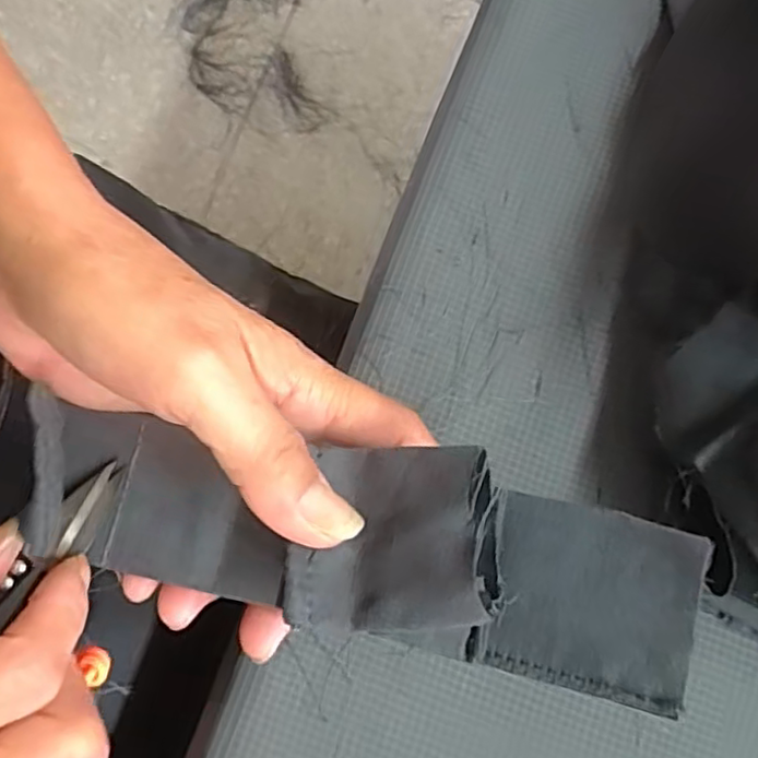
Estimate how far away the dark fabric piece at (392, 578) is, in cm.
17.9
